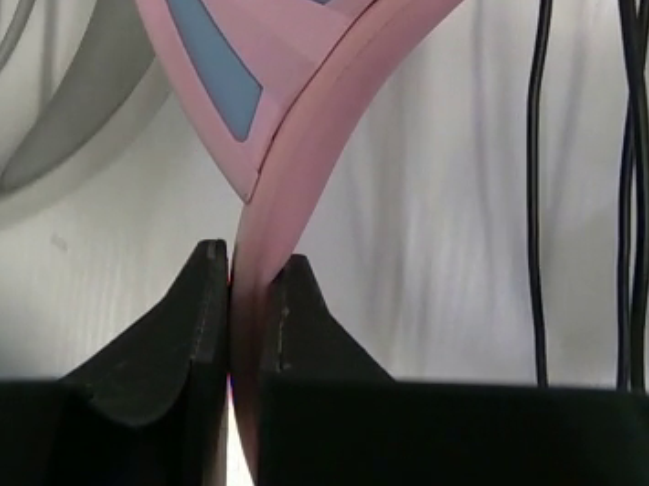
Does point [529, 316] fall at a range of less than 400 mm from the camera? yes
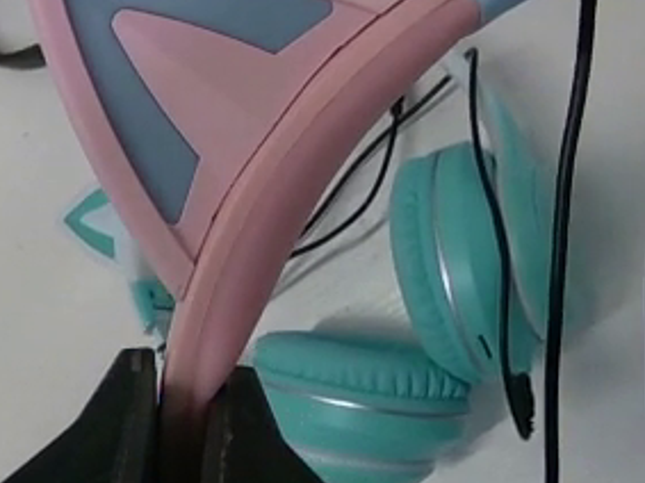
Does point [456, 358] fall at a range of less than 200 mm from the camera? no
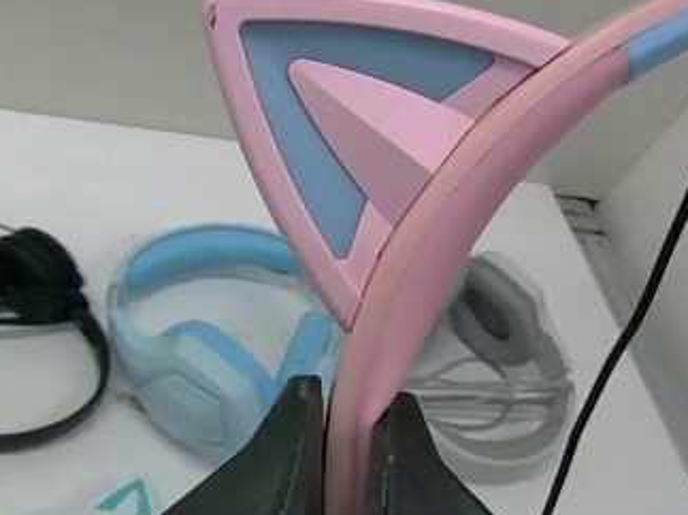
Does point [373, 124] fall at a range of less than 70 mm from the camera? no
